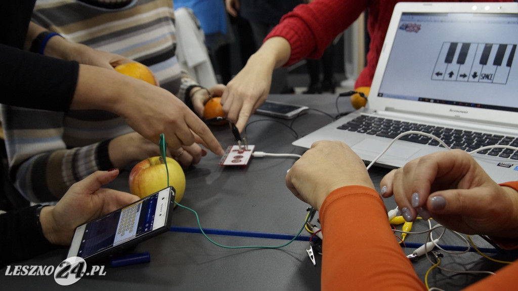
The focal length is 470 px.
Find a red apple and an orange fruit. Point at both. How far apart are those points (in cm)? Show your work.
Red apple: pixel (156, 177), depth ≈ 65.4 cm
Orange fruit: pixel (136, 71), depth ≈ 78.1 cm
Difference across the image ≈ 17.6 cm
Depth difference = 78.1 - 65.4 = 12.7 cm
Straight-line distance = √(difference across the image² + depth difference²) = √(17.6² + 12.7²) = 21.7 cm
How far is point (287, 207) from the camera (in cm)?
63.5
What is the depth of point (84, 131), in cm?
89.0
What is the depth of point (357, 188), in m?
0.493
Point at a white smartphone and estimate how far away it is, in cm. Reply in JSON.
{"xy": [124, 227], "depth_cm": 57.5}
